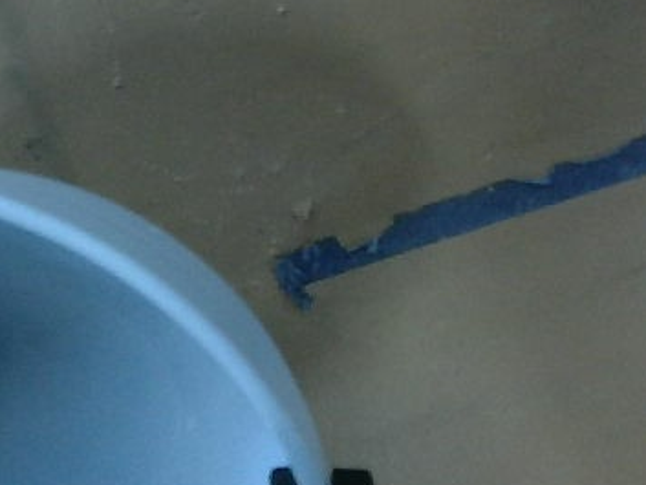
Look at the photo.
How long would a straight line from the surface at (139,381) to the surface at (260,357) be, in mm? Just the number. 51
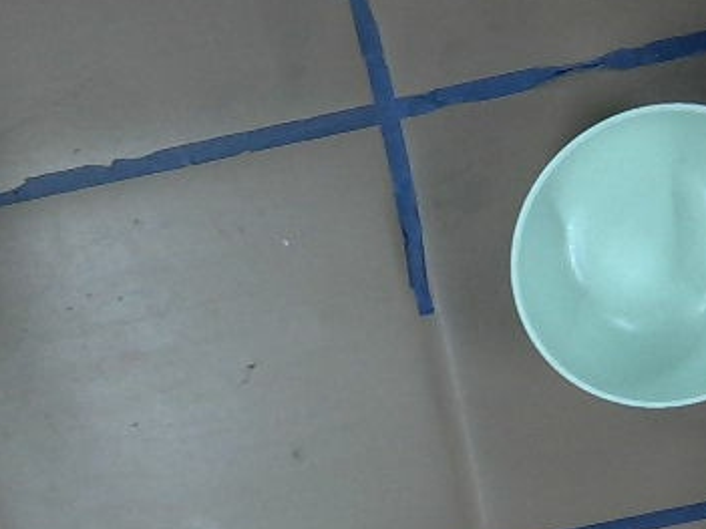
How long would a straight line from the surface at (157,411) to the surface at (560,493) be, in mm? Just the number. 210
